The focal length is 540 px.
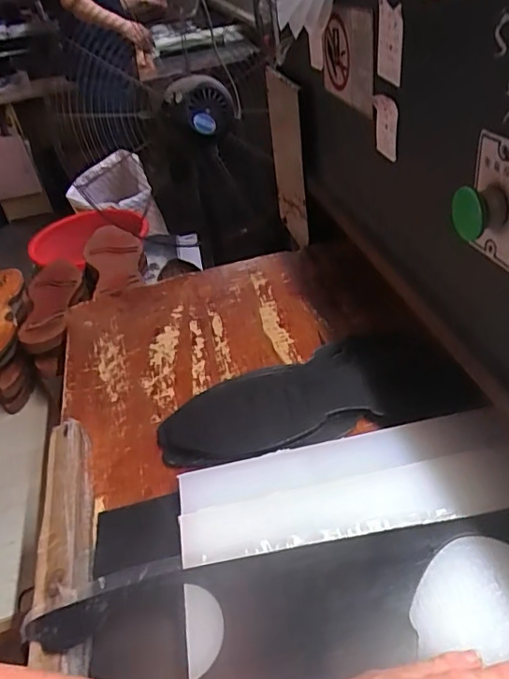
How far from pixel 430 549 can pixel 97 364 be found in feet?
1.535

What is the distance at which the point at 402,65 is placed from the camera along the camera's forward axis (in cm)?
48.5

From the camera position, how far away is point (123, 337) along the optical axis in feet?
2.407

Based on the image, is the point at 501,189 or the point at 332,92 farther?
the point at 332,92

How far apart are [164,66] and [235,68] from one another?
1.056 feet

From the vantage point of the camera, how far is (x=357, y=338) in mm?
657

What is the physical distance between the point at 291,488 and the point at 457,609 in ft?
0.504

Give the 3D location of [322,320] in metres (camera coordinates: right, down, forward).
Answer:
(0.089, -0.025, 0.703)

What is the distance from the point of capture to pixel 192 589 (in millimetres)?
402

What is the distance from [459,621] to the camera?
35.8cm

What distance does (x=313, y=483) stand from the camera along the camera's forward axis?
46.2cm

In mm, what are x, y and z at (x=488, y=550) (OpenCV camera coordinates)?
(172, 155, 393)

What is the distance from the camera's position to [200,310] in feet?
2.469

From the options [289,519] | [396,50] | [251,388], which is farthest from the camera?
[251,388]

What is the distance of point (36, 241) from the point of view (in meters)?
1.941

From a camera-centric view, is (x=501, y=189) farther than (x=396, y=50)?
No

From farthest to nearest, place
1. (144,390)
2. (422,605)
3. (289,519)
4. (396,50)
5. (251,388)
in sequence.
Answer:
(144,390)
(251,388)
(396,50)
(289,519)
(422,605)

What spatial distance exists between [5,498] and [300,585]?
0.569 m

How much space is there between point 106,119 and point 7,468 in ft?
3.317

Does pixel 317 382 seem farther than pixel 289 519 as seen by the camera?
Yes

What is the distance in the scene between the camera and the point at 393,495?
0.436 meters

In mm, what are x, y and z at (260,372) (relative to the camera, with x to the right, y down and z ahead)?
(7, 38, 607)

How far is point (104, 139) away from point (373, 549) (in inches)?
58.22
